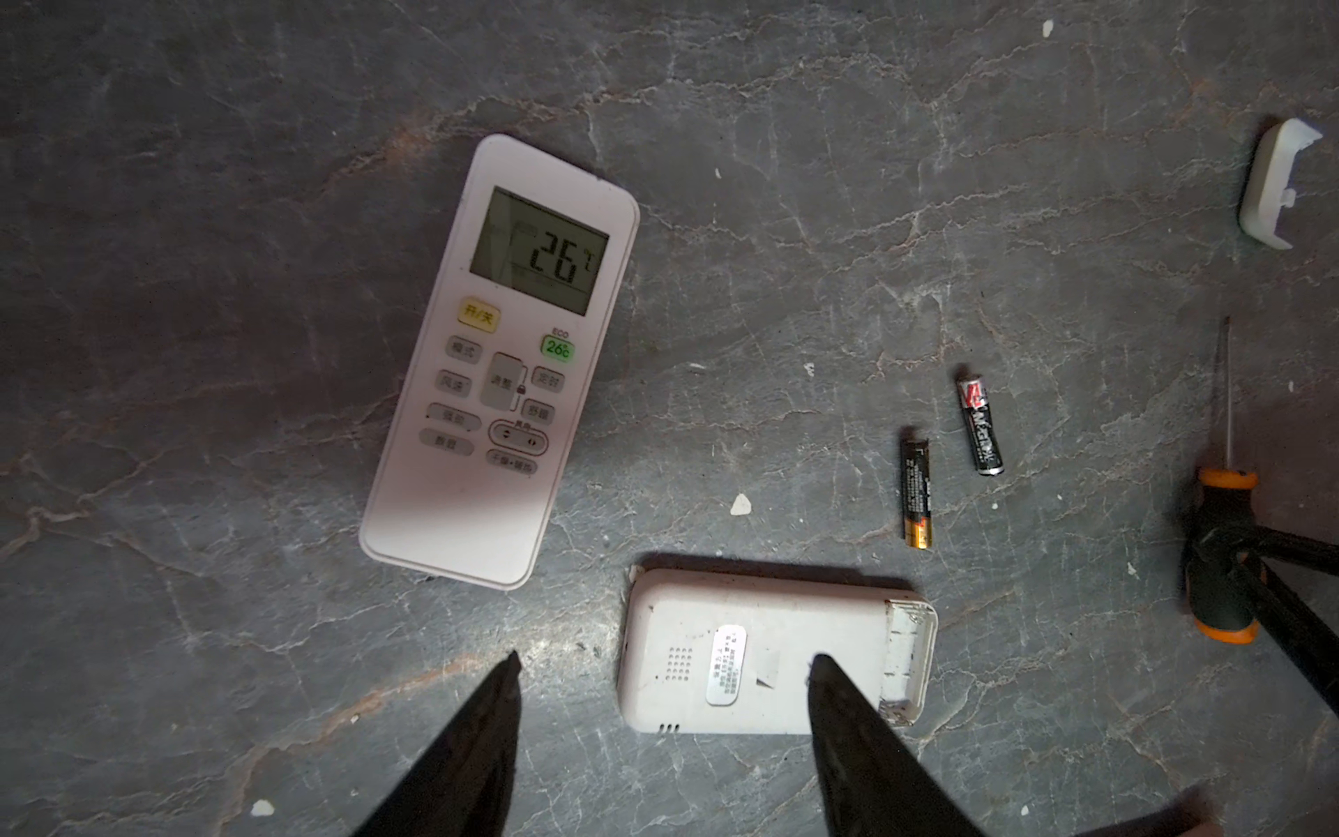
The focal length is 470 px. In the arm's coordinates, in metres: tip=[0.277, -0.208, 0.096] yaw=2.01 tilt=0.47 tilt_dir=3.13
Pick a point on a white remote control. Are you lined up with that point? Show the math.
White remote control: at (546, 224)
Where the gripper would land: (608, 549)
Gap right in the image ~ -0.022 m
Gap up in the image ~ 0.106 m
Image right, in the arm's axes = (cos(yaw), sin(yaw)) = (cos(2.01), sin(2.01)) = (-0.425, 0.905)
Image up, in the arm's axes = (-sin(yaw), cos(yaw)) = (-0.905, -0.425)
Move = gap right * image right + gap up * image up = -0.022 * (-0.425, 0.905) + 0.106 * (-0.905, -0.425) = (-0.087, -0.065) m
Goal = tip + move = (0.277, -0.208) + (-0.087, -0.065) = (0.190, -0.273) m
Distance to move = sqrt((-0.087)**2 + (-0.065)**2) = 0.109 m
Lined up (within 0.02 m)? 0.109 >= 0.02, so no
